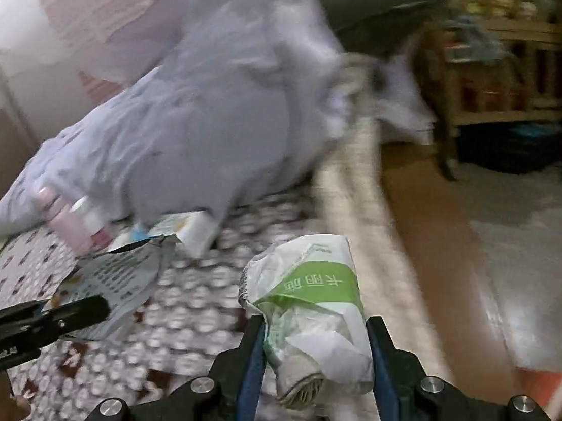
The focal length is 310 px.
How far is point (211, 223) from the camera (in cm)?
36.9
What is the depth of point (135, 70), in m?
0.43
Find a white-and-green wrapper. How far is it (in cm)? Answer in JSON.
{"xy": [303, 283], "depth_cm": 11.4}
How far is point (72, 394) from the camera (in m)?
0.28
